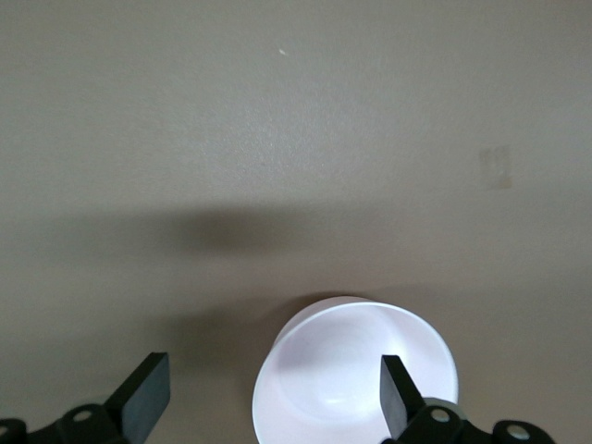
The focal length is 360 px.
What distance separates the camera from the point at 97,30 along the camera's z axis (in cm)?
20.3

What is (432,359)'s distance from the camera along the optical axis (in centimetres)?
22.4

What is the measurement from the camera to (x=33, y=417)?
225 mm

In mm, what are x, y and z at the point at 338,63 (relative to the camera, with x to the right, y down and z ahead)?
(24, -101, 222)

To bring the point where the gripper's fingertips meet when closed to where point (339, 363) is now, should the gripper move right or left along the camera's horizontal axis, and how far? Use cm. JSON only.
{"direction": "right", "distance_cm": 3.8}

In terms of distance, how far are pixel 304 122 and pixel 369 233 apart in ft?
0.273

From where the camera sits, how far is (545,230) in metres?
0.255

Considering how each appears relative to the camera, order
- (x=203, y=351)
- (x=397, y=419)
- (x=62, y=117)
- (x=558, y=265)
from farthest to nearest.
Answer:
(x=558, y=265), (x=203, y=351), (x=62, y=117), (x=397, y=419)

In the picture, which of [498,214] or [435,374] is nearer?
[435,374]

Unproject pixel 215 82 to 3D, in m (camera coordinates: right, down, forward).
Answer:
(-0.050, -0.086, 0.215)

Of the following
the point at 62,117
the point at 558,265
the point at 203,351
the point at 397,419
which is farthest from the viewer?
the point at 558,265

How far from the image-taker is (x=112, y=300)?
22.2cm

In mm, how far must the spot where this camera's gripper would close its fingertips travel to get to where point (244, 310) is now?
75

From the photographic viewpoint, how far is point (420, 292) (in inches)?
9.79

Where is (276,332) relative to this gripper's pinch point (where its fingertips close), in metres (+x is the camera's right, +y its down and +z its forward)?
(-0.005, 0.009, 0.075)

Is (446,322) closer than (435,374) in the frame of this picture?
No

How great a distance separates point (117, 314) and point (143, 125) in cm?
11.8

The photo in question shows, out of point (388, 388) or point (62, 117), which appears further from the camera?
point (62, 117)

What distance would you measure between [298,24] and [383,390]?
20.5cm

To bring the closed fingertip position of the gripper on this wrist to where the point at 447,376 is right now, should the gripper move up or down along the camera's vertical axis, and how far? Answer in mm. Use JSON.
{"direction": "down", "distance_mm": 30}

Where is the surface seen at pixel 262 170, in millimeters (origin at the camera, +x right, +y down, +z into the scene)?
(-23, -35, 224)

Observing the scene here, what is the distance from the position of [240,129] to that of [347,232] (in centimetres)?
9.5

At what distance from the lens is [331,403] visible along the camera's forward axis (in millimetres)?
250

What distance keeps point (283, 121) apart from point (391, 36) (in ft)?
0.287

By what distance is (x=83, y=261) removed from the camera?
0.217 metres

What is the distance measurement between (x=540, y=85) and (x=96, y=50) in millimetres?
283

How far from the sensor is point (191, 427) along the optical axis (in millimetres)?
240
